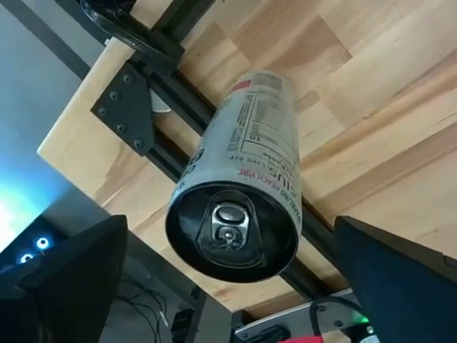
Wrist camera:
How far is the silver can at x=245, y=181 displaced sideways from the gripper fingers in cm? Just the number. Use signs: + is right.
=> 0.4
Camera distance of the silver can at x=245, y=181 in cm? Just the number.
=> 11.1
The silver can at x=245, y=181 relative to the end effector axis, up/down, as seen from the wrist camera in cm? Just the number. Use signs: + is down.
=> -1.5
